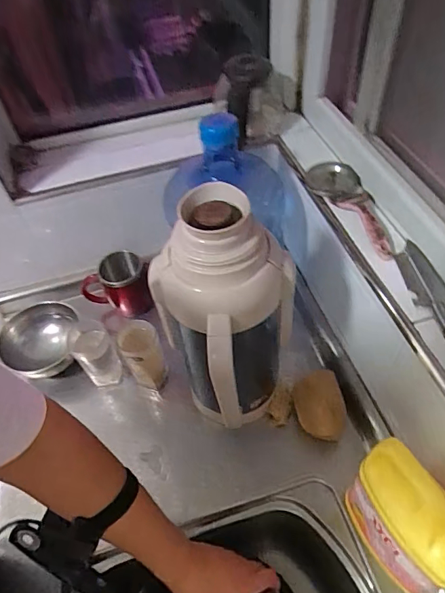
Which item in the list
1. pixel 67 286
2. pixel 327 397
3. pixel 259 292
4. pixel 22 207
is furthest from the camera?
pixel 67 286

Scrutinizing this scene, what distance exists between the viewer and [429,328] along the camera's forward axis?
0.53 m

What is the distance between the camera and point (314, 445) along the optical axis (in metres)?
0.70

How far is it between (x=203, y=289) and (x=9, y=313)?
0.60 metres

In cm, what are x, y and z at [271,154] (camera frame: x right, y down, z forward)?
(8.9, -25.8, 79.0)

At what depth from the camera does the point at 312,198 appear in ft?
2.35

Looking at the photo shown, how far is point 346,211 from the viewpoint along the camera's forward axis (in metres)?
0.66

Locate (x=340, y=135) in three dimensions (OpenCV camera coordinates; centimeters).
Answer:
(20.6, -28.0, 75.6)

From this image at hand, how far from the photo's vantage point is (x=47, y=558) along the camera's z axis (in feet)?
1.93

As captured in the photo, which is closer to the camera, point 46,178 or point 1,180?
point 1,180

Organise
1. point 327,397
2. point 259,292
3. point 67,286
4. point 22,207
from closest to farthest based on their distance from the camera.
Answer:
point 259,292 → point 327,397 → point 22,207 → point 67,286

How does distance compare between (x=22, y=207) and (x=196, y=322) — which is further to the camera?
(x=22, y=207)

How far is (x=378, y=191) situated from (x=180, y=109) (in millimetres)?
418

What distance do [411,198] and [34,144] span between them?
0.71 m

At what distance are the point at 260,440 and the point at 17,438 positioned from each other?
1.387 feet

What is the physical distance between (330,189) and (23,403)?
21.09 inches

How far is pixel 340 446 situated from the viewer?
2.267ft

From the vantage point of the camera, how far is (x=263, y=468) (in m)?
0.68

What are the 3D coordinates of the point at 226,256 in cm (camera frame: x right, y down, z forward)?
(0.4, -4.2, 46.2)

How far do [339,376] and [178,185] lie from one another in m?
0.42

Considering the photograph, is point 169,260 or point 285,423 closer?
point 169,260

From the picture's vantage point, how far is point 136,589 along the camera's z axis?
622 mm

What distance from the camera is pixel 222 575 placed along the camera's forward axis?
518 millimetres
